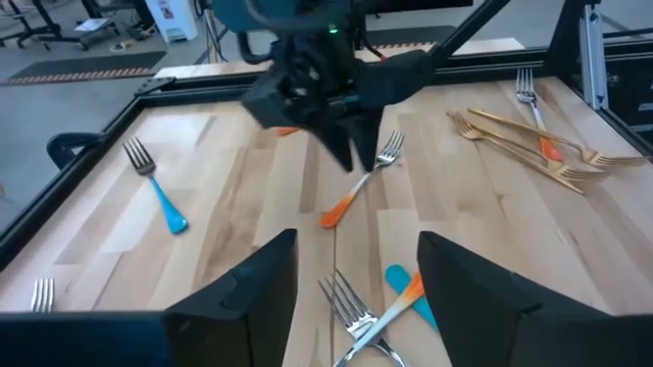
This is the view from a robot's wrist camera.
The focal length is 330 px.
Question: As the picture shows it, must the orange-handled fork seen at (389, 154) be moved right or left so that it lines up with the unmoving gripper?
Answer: left

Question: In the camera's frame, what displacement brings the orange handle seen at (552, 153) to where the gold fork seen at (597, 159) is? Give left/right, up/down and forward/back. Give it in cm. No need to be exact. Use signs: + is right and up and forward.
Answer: [+4, -1, -2]

